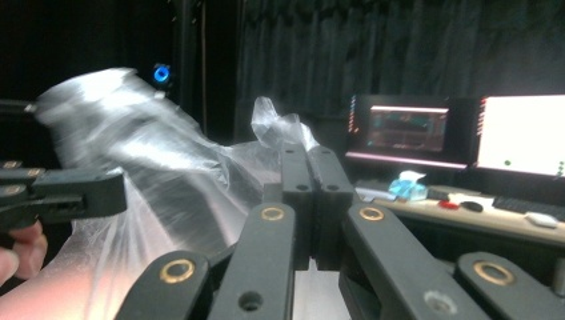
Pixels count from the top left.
depth at pixel (544, 55) - 1.56 m
sensor-to-pixel (300, 27) distance - 2.17 m
farther from lens, pixel (431, 178) or pixel (523, 140) - pixel (431, 178)
more remote of pixel (281, 244) and pixel (533, 139) - pixel (533, 139)
pixel (355, 124) depth estimate - 1.62 m
distance pixel (300, 27) to pixel (355, 124) - 1.01 m
